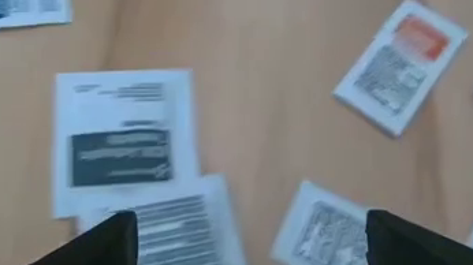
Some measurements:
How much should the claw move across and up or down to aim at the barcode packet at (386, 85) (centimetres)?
6.0 centimetres right, 2.1 centimetres up

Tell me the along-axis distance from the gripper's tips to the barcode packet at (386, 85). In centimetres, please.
8.6 centimetres

